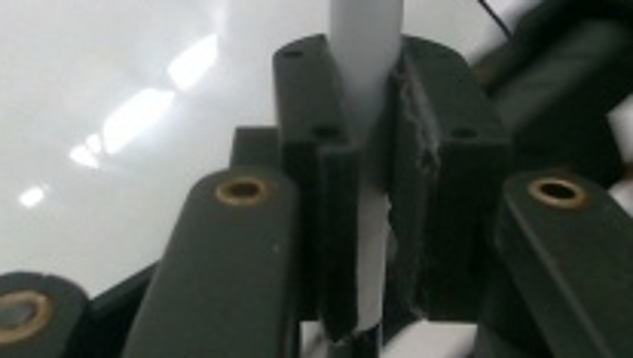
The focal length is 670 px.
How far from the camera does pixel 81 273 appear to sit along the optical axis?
21.1cm

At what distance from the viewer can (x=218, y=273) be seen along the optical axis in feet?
0.217

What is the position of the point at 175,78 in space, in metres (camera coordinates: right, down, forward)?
(-0.052, -0.037, 0.244)

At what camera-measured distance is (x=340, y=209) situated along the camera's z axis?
0.276 feet

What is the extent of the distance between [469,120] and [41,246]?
16.5 centimetres

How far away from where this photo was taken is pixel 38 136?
0.715 feet

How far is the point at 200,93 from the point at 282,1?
0.189 ft

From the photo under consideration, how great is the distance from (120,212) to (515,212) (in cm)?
17.1

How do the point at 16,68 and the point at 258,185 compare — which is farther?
the point at 16,68

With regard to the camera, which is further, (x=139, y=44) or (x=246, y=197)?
(x=139, y=44)

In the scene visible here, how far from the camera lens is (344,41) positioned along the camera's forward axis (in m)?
0.099

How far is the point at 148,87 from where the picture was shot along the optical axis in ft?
0.782

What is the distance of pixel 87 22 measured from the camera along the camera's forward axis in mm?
236

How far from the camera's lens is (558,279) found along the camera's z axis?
0.217 ft

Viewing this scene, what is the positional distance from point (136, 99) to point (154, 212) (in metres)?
0.042

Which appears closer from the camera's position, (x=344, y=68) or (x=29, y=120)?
(x=344, y=68)

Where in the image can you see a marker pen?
(365, 32)

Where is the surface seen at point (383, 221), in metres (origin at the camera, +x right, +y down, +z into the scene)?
(0.011, 0.007, 0.109)
